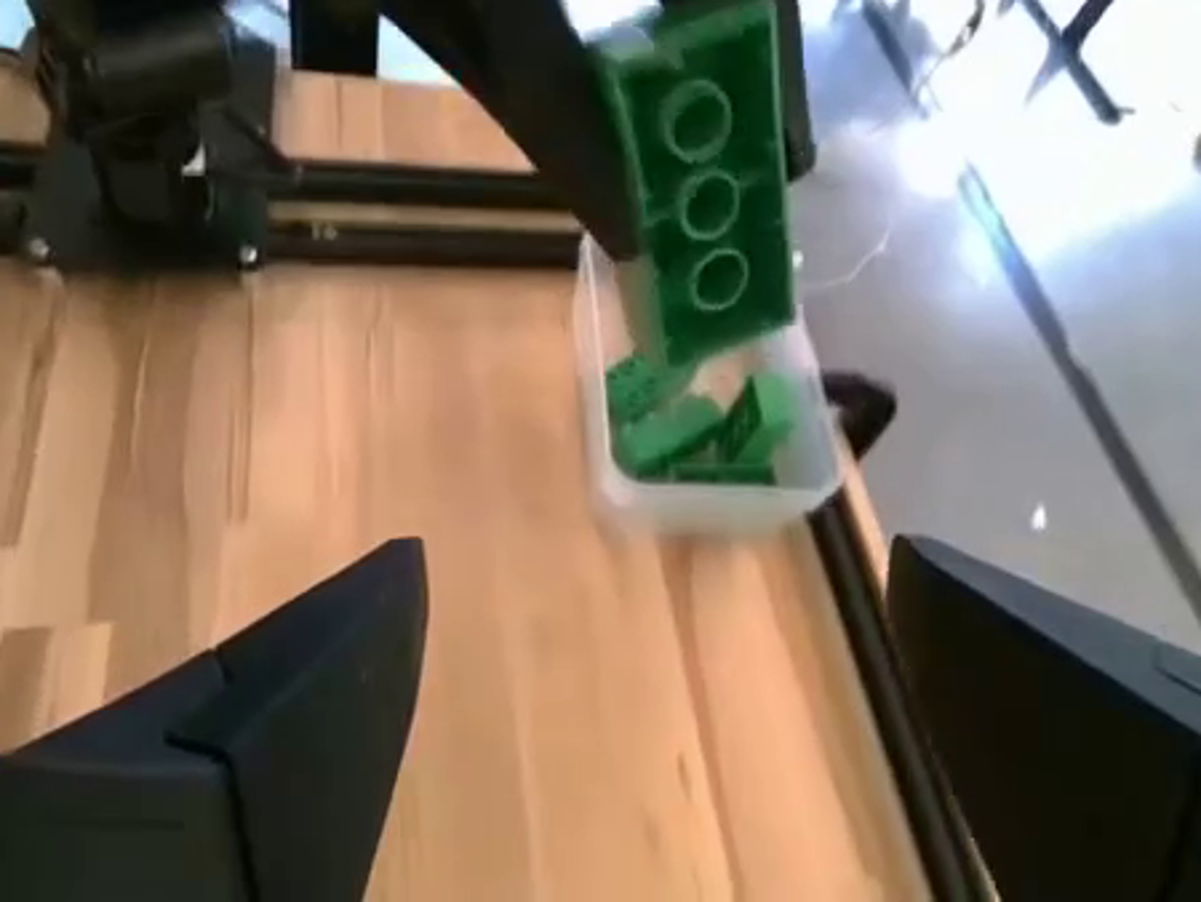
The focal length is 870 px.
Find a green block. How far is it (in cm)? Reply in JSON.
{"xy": [684, 62], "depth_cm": 15.2}
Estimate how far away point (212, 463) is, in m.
0.444
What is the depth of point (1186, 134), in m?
2.770
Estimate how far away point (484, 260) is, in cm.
56.2
